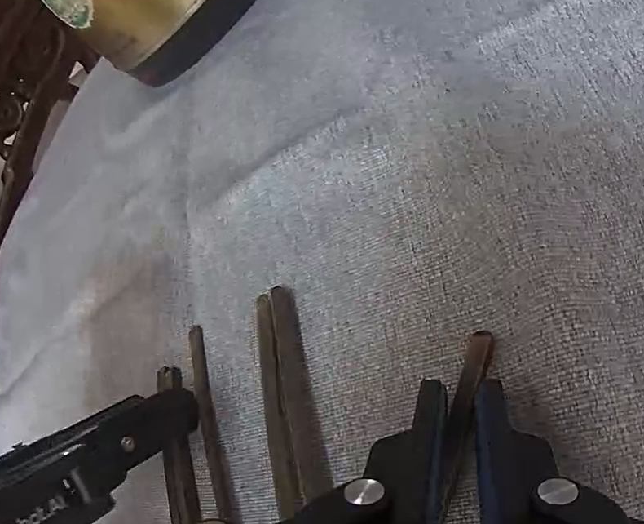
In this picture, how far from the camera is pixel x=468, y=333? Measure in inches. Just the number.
5.0
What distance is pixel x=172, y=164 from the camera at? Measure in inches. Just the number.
10.3
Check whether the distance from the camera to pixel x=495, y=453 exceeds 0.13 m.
nope
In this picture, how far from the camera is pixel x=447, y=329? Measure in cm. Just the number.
13.0
